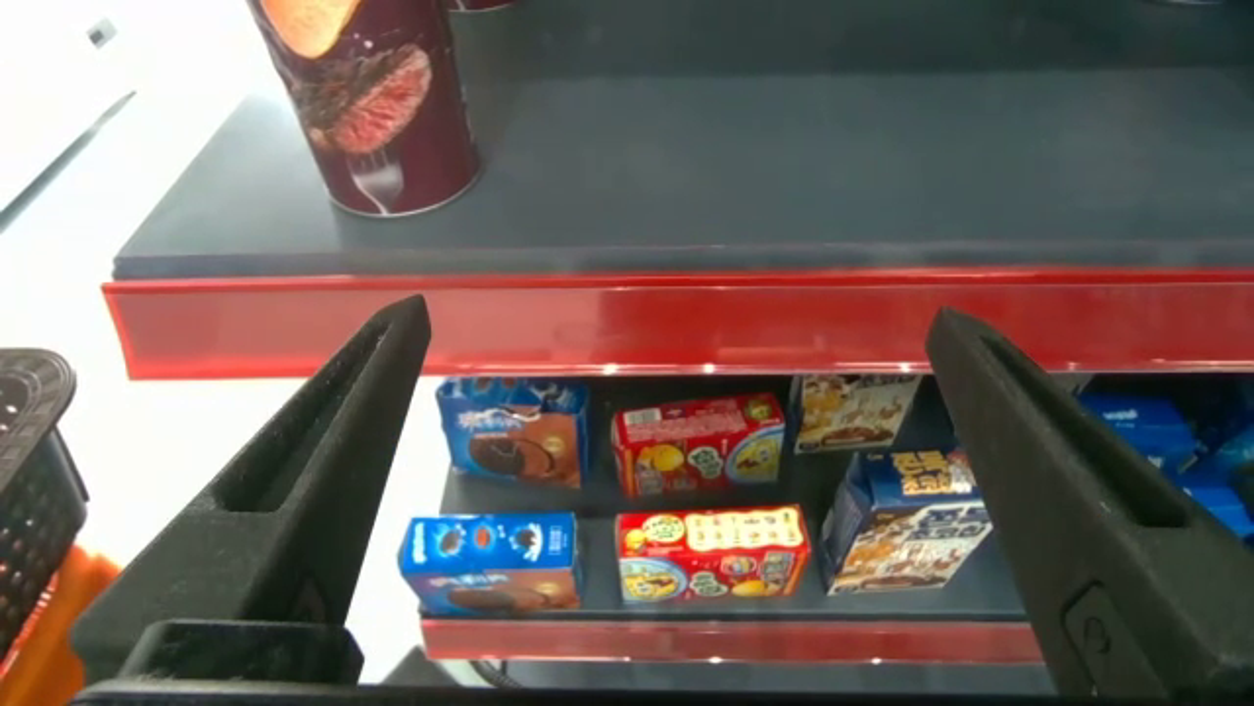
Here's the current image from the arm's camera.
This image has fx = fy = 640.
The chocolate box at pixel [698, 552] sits 46.9 cm from the camera.
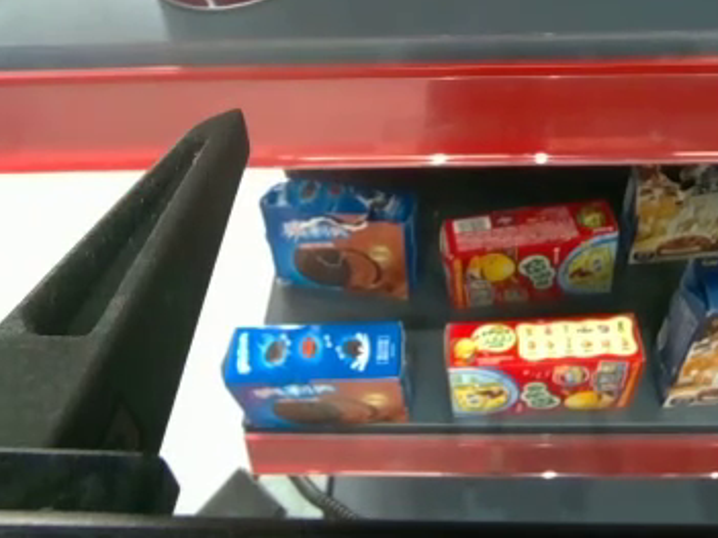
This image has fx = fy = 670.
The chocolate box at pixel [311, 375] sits 47.2 cm from the camera.
